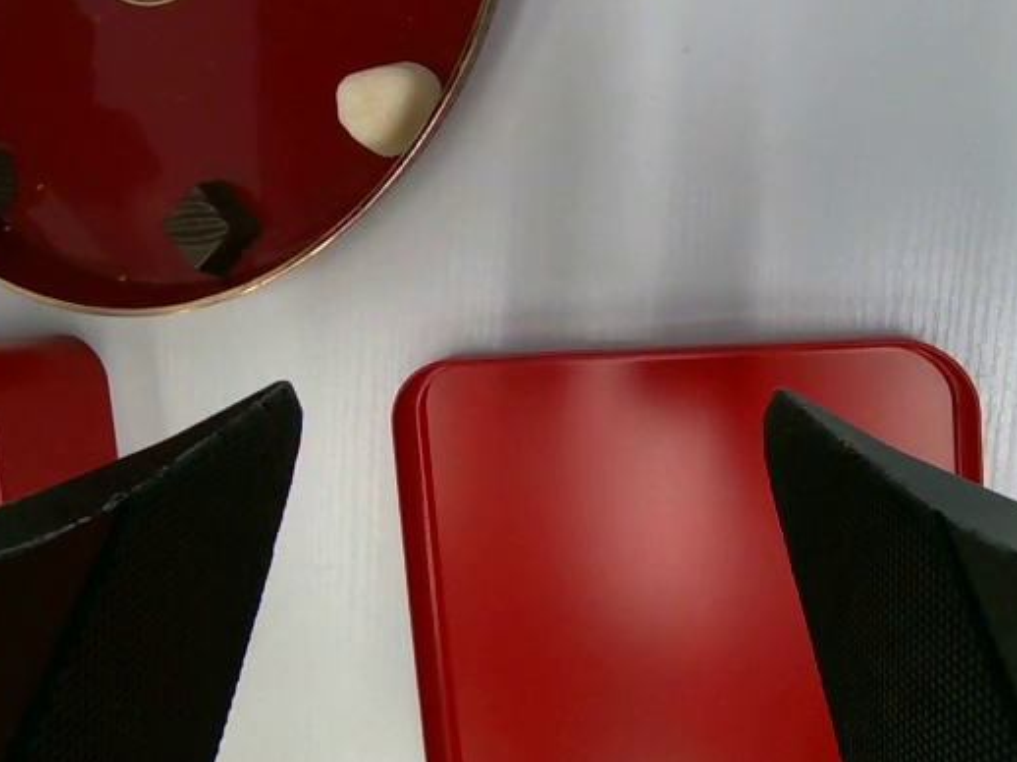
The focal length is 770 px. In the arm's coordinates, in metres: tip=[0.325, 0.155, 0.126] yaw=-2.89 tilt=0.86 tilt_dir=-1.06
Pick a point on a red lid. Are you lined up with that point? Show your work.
Red lid: pixel (611, 627)
Going straight down, the gripper lands at: (624, 351)
Gap right in the image ≈ -0.004 m
Gap up in the image ≈ -0.096 m
Image right, in the arm's axes = (cos(yaw), sin(yaw)) = (cos(-2.89), sin(-2.89)) = (-0.969, -0.249)
Image up, in the arm's axes = (-sin(yaw), cos(yaw)) = (0.249, -0.969)
Move = gap right × image right + gap up × image up = -0.004 × (-0.969, -0.249) + (-0.096) × (0.249, -0.969) = (-0.020, 0.094) m
Target = tip + move = (0.325, 0.155) + (-0.020, 0.094) = (0.305, 0.249) m
Distance to move = √((-0.020)² + 0.094²) = 0.096 m
Lined up (within 0.02 m)? 0.096 ≥ 0.02, so no
